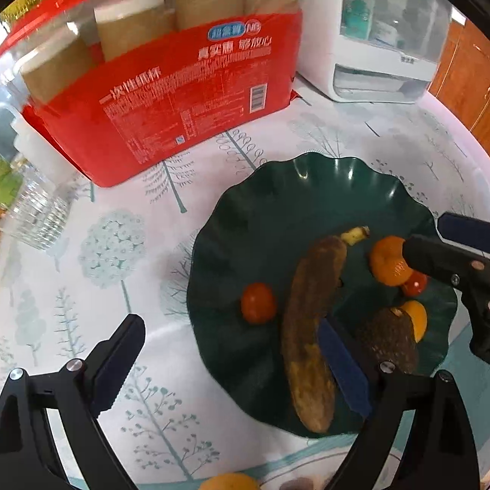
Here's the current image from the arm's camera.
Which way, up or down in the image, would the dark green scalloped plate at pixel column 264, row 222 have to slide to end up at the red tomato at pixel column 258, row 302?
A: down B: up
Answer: A
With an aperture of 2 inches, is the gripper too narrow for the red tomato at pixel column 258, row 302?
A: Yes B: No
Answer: B
